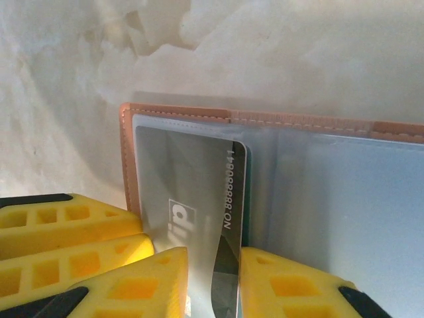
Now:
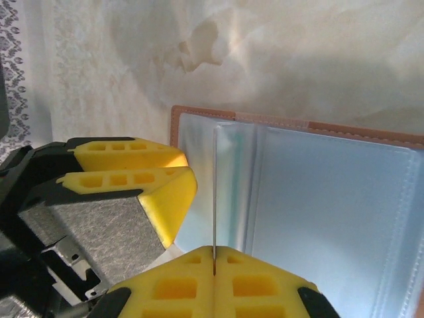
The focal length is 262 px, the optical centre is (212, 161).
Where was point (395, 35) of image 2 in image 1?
out of view
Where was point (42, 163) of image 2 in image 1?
out of view
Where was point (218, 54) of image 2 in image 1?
[190, 34]
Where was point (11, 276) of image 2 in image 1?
out of view
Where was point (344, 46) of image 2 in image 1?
[404, 35]
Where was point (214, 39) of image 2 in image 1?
[185, 11]
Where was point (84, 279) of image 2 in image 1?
out of view
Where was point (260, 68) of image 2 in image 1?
[259, 58]
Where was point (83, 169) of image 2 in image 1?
out of view
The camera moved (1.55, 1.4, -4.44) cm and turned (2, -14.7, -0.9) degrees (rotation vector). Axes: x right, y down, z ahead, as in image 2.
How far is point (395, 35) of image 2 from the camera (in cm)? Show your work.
Match in image 1: out of view, so can't triangulate
Estimated depth ≈ 8.5 cm
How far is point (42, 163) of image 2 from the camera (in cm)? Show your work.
Match in image 1: out of view, so can't triangulate
Estimated depth ≈ 13.9 cm
